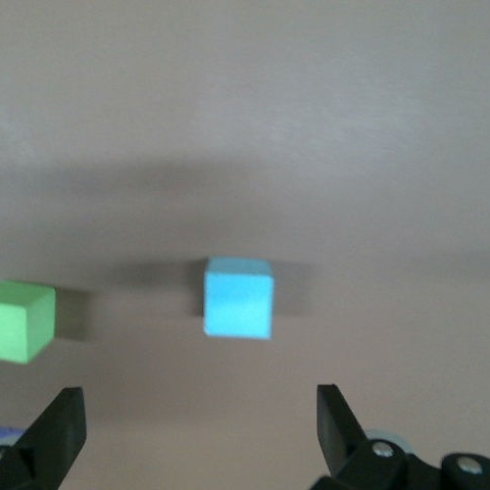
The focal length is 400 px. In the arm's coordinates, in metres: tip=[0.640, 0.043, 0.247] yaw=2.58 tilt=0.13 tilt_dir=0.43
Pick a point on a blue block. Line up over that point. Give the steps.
Blue block: at (238, 283)
Spot straight below the gripper: (232, 250)
Error right in the picture ≈ 0.008 m
Error up in the picture ≈ -0.015 m
Picture right, in the arm's axes = (cos(yaw), sin(yaw)) = (cos(2.58), sin(2.58)) = (-0.846, 0.533)
Picture up, in the arm's axes = (-sin(yaw), cos(yaw)) = (-0.533, -0.846)
Move = error right · picture right + error up · picture up = 0.008 · (-0.846, 0.533) + (-0.015) · (-0.533, -0.846) = (0.001, 0.017) m
Goal = tip + move = (0.640, 0.043) + (0.001, 0.017) = (0.641, 0.060) m
Length of the move = √(0.001² + 0.017²) = 0.017 m
Lined up to begin with (within 0.02 m)? 0.017 < 0.02, so yes
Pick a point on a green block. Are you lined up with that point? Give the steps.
Green block: at (8, 315)
Spot straight below the gripper: (232, 250)
Error right in the picture ≈ -0.209 m
Error up in the picture ≈ -0.049 m
Picture right, in the arm's axes = (cos(yaw), sin(yaw)) = (cos(2.58), sin(2.58)) = (-0.846, 0.533)
Picture up, in the arm's axes = (-sin(yaw), cos(yaw)) = (-0.533, -0.846)
Move = error right · picture right + error up · picture up = -0.209 · (-0.846, 0.533) + (-0.049) · (-0.533, -0.846) = (0.203, -0.070) m
Goal = tip + move = (0.640, 0.043) + (0.203, -0.070) = (0.843, -0.027) m
Length of the move = √(0.203² + (-0.070)²) = 0.215 m
Lined up (within 0.02 m)? 0.215 ≥ 0.02, so no
